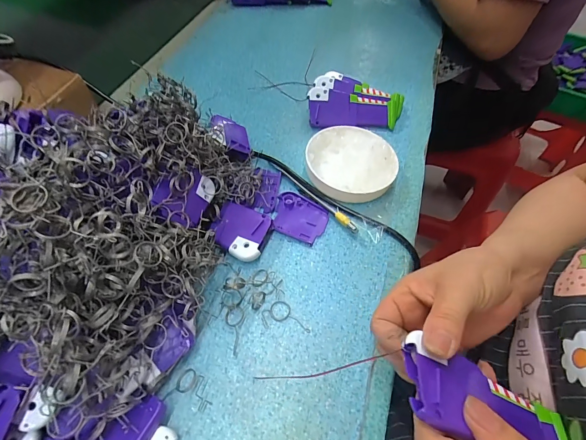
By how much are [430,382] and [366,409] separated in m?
0.10

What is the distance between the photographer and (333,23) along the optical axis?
0.60 meters

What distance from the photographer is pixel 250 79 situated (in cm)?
48.0

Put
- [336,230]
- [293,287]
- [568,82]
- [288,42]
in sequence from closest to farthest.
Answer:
[293,287] → [336,230] → [288,42] → [568,82]

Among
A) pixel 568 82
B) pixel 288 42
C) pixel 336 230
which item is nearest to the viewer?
pixel 336 230

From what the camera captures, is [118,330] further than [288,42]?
No

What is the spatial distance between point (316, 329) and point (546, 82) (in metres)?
0.79

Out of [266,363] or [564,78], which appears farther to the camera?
[564,78]

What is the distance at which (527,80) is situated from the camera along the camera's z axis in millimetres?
664

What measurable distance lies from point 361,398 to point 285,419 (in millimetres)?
64

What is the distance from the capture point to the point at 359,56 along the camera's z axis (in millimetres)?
532

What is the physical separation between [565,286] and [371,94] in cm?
32.3

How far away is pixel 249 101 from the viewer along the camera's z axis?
0.46 meters

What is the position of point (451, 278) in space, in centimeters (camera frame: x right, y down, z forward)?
(11.3, 4.2, 22.7)

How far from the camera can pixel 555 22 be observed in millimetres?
561

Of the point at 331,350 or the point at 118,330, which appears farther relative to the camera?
the point at 331,350

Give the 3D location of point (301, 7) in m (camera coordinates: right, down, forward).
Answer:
(0.017, -0.415, 0.621)

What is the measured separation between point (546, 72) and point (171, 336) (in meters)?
0.87

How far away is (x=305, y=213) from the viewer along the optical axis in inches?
13.89

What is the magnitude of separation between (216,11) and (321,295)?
571 mm

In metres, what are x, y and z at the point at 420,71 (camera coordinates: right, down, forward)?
(0.212, -0.246, 0.529)

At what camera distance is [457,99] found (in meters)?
0.68

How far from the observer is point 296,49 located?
55.1 centimetres
